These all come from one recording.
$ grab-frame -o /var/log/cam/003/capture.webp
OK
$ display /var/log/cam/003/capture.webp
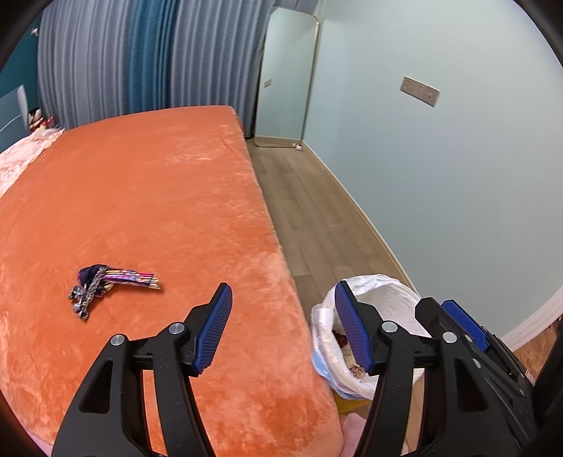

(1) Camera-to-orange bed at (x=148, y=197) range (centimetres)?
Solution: About 53.2 cm.
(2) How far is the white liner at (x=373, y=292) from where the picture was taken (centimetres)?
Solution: About 42.8 cm.
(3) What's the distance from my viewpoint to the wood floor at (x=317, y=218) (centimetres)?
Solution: About 136.5 cm.
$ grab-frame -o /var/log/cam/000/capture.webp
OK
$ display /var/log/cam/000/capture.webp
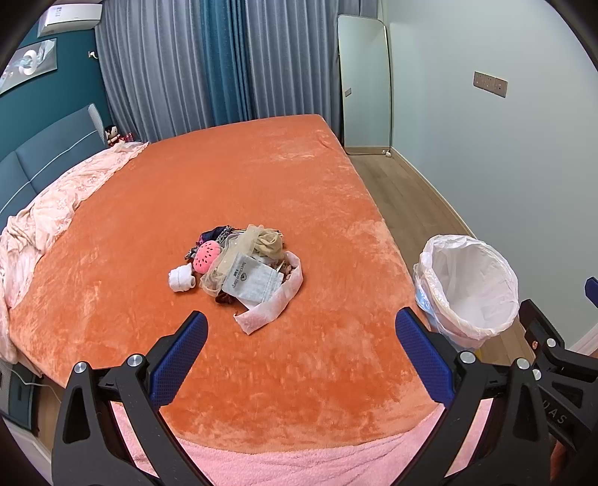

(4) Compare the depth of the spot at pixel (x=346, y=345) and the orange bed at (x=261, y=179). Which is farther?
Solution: The orange bed at (x=261, y=179).
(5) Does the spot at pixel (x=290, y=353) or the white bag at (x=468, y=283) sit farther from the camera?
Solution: The white bag at (x=468, y=283).
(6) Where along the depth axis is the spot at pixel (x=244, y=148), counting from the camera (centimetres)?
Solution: About 103.2 cm.
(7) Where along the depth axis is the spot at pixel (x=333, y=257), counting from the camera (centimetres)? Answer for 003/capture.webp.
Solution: About 115.6 cm.
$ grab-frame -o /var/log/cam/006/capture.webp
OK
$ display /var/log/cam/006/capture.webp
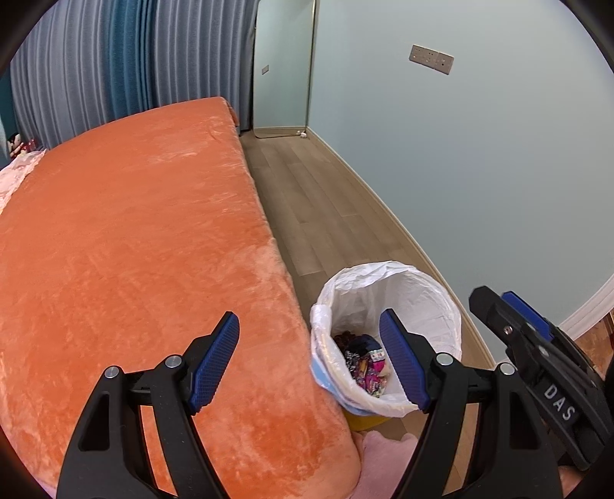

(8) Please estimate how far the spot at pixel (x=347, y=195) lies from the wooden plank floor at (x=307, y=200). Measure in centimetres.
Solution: About 26.7 cm.
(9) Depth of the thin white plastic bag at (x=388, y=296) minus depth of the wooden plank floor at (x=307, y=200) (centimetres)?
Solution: About -91.1 cm.
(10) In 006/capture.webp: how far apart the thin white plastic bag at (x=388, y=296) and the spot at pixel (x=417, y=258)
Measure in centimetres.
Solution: About 79.3 cm.
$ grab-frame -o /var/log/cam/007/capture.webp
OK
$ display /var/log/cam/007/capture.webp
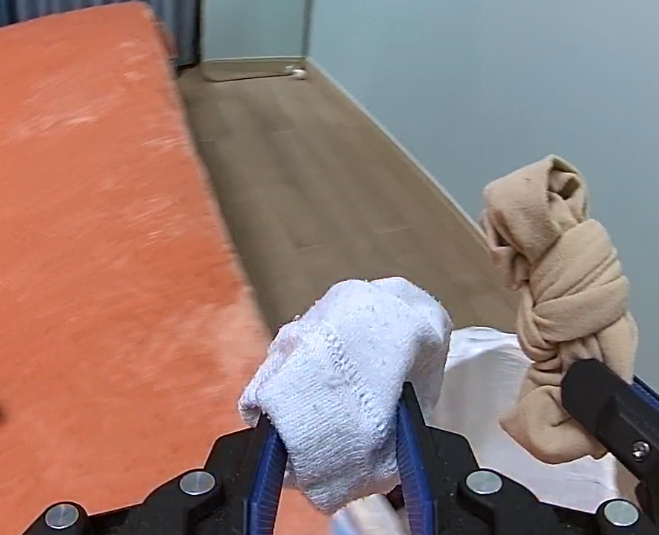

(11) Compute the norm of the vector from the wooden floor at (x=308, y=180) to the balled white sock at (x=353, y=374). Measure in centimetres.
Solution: About 138.3 cm.
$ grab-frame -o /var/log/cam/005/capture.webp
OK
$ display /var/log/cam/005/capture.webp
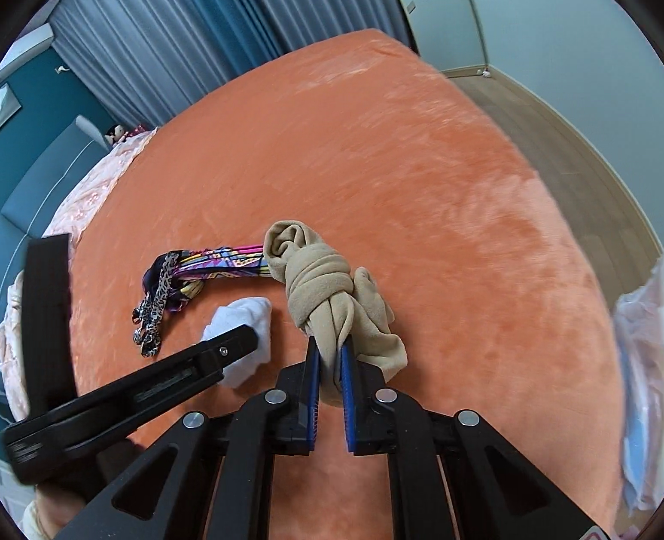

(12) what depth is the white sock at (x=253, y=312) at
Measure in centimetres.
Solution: About 19.1 cm.
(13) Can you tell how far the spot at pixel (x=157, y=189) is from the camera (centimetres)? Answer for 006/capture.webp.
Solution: About 52.1 cm.
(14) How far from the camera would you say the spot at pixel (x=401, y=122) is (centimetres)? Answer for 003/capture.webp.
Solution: About 95.2 cm.
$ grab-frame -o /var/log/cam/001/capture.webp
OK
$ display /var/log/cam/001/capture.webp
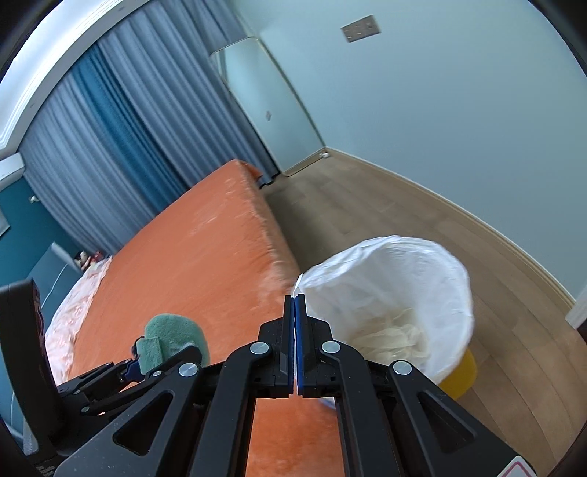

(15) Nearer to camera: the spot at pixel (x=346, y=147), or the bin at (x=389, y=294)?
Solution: The bin at (x=389, y=294).
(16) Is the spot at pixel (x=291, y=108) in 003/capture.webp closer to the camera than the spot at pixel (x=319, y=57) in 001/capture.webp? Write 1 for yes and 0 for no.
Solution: 0
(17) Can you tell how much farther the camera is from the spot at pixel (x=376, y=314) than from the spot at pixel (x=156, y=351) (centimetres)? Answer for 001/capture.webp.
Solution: About 30.6 cm.
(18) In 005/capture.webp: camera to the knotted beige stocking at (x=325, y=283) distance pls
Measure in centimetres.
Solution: About 12.3 cm.
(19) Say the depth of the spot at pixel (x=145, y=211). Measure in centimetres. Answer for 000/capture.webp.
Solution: About 70.3 cm.
